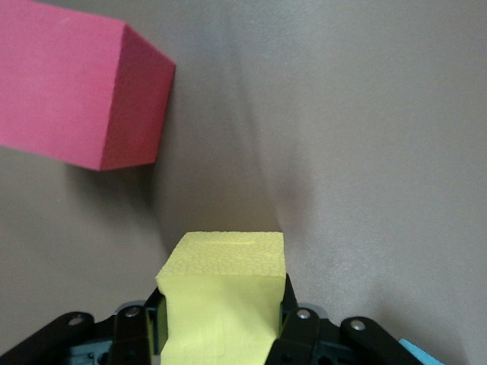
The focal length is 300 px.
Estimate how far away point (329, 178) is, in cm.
17.2
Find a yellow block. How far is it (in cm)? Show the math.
Pixel: (222, 279)
Opposite edges: (167, 298), (281, 298)
Size in the image = 281 - 167 = 114 px
Real size ≈ 4.8 cm
Distance = focal length · real size / size in the image = 300 · 4.8 / 114 = 12.6 cm
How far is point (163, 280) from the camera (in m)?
0.122
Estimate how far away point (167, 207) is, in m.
0.182
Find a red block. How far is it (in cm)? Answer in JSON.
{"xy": [85, 85], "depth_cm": 11.4}
